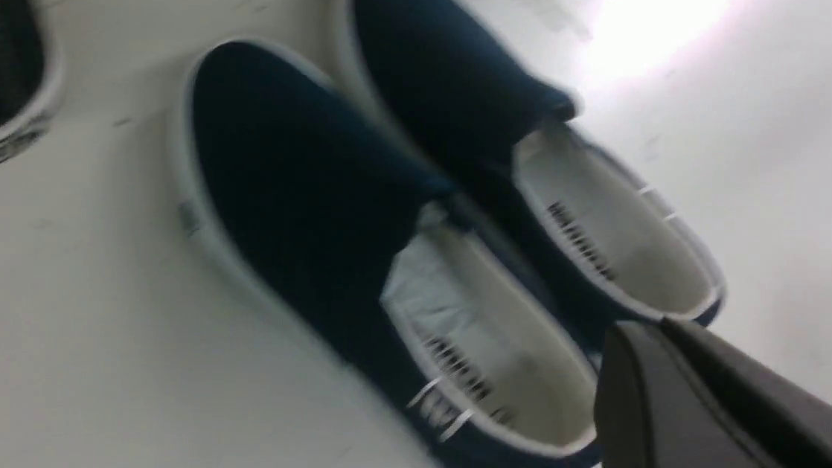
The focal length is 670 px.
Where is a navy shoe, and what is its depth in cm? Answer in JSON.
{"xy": [322, 219], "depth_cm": 31.8}
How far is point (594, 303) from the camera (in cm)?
31.7
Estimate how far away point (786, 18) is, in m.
0.587
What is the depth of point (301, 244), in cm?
31.5
